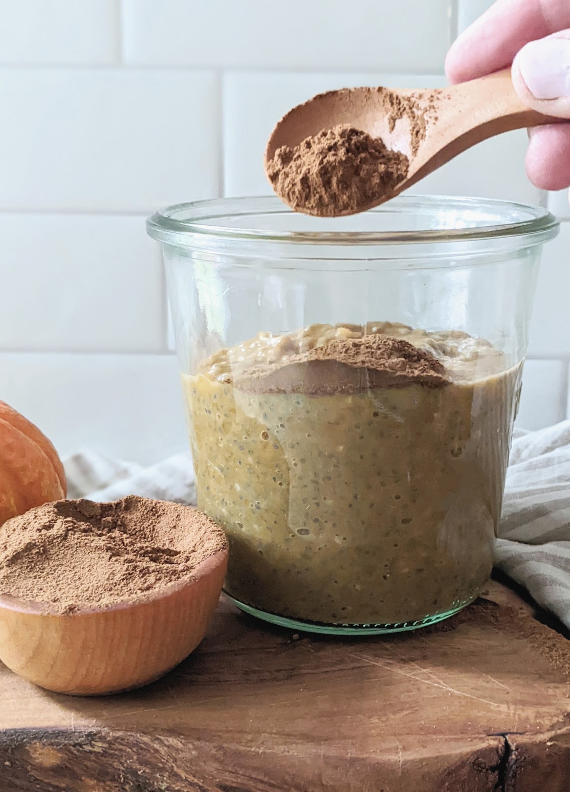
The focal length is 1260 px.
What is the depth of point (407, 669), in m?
0.32
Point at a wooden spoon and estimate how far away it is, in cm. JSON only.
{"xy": [431, 107], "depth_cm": 32.4}
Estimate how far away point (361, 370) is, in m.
0.31
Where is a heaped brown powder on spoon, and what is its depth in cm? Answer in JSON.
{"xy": [351, 153], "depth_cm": 31.4}
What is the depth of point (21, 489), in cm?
36.4
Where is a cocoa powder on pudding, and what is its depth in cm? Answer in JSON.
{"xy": [345, 368], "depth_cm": 30.9}
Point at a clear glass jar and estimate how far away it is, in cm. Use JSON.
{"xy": [345, 421], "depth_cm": 31.3}
